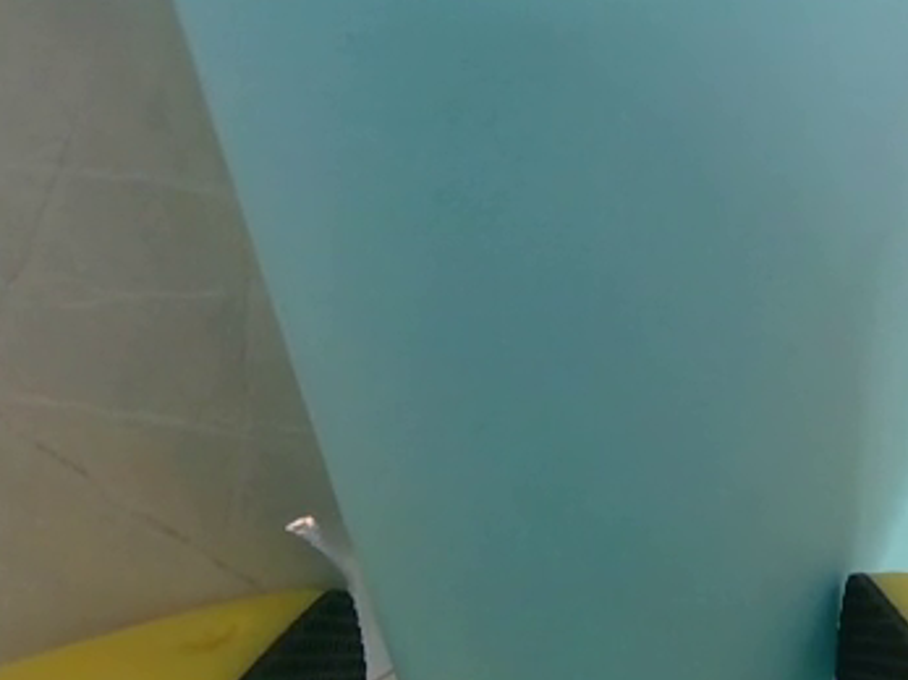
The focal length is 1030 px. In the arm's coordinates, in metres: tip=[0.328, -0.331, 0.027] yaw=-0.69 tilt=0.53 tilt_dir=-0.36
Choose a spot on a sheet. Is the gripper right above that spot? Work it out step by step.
Sheet: pixel (621, 181)
Where the gripper would land: (555, 588)
Gap right in the picture: about 0.007 m
Gap up in the picture: about 0.039 m
Picture right, in the arm's axes = (cos(yaw), sin(yaw)) = (cos(-0.69), sin(-0.69)) = (0.771, -0.637)
Picture up, in the arm's axes = (-sin(yaw), cos(yaw)) = (0.637, 0.771)
Move = gap right * picture right + gap up * picture up = 0.007 * (0.771, -0.637) + 0.039 * (0.637, 0.771) = (0.030, 0.026) m
Target = tip + move = (0.328, -0.331) + (0.030, 0.026) = (0.358, -0.305) m
Distance to move = sqrt(0.030^2 + 0.026^2) = 0.040 m
Lined up (within 0.02 m)? 0.040 >= 0.02, so no
